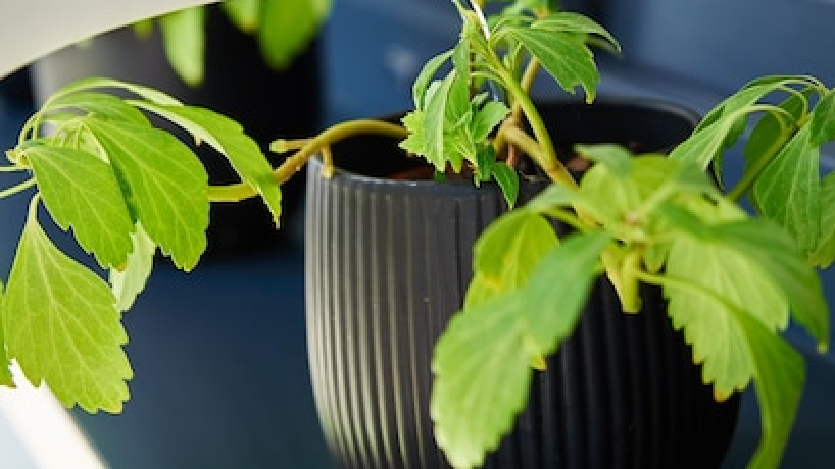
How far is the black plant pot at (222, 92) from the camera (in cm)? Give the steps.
Edge pixels: (33, 97), (322, 97)
True size: about 18.7 cm
Size in pixels = 322 - 33 = 289 px
Focal length: about 1460 px
Depth = focal length * true size / size in pixels = 1460 * 18.7 / 289 = 94.5 cm
